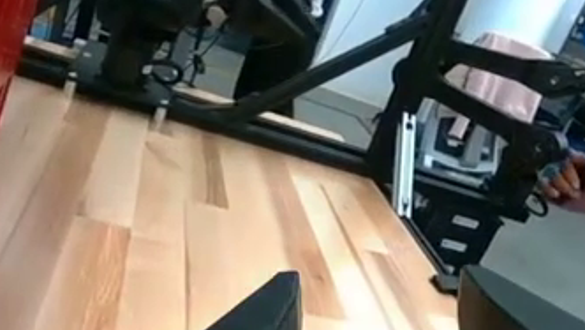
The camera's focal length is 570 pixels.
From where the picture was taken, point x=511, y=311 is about 8.0 cm away.
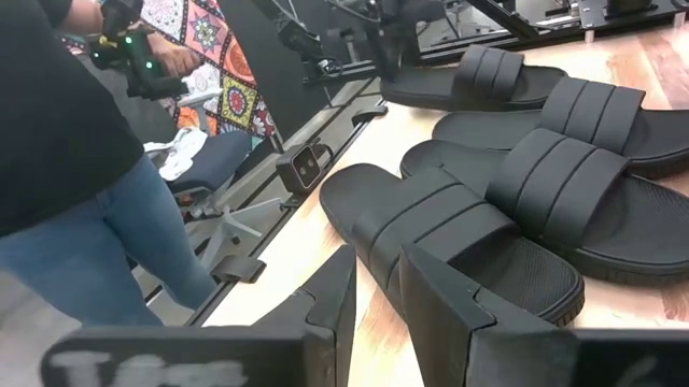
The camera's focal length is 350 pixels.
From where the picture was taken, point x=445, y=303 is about 6.9 cm away.
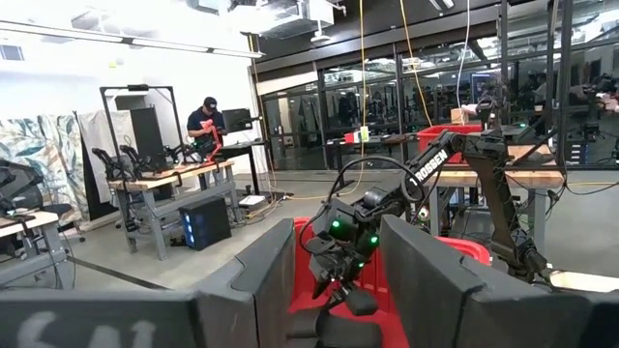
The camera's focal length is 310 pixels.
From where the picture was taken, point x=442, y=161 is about 61.6 cm away.
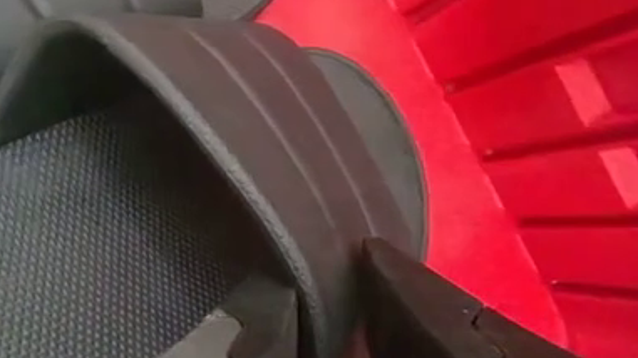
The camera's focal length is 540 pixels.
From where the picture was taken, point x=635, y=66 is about 15.9 cm away.
